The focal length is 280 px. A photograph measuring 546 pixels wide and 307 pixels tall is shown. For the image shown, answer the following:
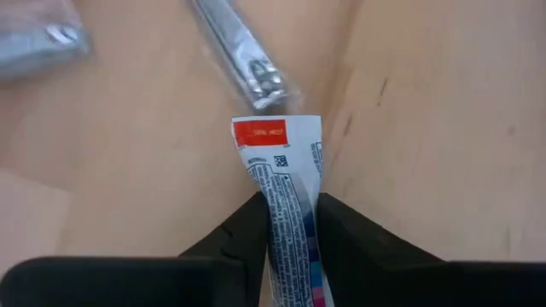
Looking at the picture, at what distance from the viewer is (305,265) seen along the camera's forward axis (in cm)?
9.4

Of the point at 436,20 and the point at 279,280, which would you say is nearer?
the point at 279,280

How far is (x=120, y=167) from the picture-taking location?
118 mm

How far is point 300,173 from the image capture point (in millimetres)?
102

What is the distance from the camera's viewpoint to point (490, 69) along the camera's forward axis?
12.8 centimetres

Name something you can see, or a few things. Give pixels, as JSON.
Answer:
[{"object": "red band", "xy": [269, 132]}]

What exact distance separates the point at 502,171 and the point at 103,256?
174 millimetres

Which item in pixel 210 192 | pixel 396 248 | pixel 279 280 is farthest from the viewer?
pixel 210 192

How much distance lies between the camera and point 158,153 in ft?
0.39

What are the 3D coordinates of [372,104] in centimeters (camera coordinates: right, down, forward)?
(4.6, -2.3, 12.4)

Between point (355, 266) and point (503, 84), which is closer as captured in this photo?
point (355, 266)

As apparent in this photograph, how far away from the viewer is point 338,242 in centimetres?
8.0

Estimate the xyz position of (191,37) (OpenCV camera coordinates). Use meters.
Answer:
(-0.037, -0.054, 0.127)

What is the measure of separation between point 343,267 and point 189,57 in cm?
10.7

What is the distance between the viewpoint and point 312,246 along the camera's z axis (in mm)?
95

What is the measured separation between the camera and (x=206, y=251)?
0.198 feet

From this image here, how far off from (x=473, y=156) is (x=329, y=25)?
8.8 cm

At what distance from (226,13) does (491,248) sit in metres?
0.15
